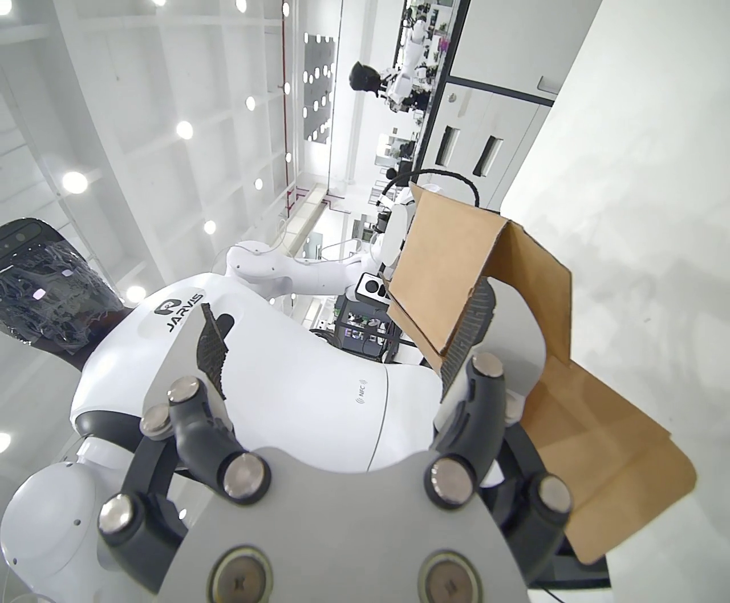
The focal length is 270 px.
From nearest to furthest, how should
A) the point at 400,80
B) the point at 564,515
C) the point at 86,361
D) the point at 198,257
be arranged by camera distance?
the point at 564,515
the point at 86,361
the point at 400,80
the point at 198,257

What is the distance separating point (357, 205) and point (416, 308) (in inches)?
255.16

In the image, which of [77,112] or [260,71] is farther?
[260,71]

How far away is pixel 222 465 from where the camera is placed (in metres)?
0.063

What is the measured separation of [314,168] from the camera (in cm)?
667.5

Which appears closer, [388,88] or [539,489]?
[539,489]

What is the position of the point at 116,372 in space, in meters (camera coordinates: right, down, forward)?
(-0.294, 0.098, 0.331)

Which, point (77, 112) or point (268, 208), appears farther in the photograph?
point (268, 208)

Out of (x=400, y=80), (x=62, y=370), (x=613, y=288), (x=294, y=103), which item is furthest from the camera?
(x=294, y=103)

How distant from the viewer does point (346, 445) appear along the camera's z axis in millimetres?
360

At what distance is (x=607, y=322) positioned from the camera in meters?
0.284

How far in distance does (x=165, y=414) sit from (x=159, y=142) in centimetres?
490.1

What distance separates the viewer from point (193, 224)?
4455 mm

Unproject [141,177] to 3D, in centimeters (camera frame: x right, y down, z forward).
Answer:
(-284.0, -156.3, 356.8)

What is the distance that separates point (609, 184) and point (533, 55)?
0.578m

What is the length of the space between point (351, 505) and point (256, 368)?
354mm

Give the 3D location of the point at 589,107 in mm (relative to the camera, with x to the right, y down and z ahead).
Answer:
(373, -293, 393)

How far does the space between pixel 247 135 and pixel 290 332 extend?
5.845 metres

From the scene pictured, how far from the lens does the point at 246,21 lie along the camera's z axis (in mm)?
4302

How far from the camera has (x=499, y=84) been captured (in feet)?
2.309

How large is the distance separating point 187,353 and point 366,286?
29.2 centimetres

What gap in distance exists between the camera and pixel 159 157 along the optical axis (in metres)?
3.730

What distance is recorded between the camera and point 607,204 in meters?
0.323
